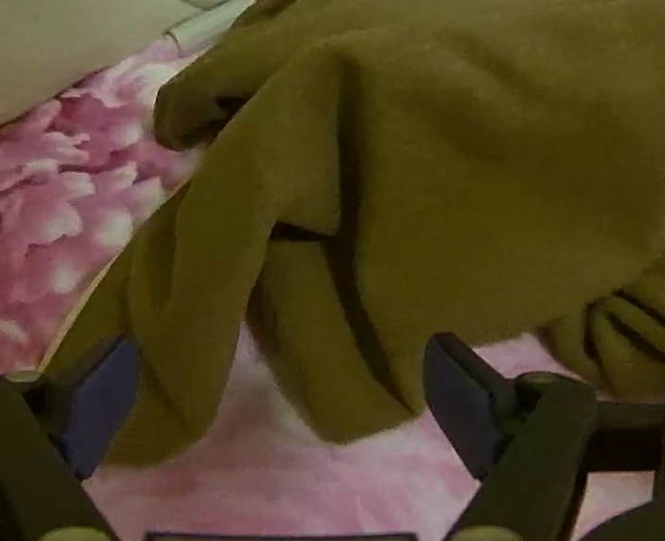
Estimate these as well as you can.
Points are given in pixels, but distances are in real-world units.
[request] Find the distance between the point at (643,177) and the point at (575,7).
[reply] 6 cm
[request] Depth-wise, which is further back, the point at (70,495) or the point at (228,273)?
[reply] the point at (228,273)
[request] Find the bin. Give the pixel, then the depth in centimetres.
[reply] The camera can't see the bin from here.
